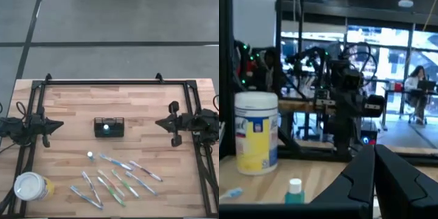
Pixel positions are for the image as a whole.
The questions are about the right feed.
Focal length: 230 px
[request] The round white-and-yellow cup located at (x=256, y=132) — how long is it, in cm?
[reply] 21.4
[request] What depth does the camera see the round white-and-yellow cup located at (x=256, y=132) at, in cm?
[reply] 57.4
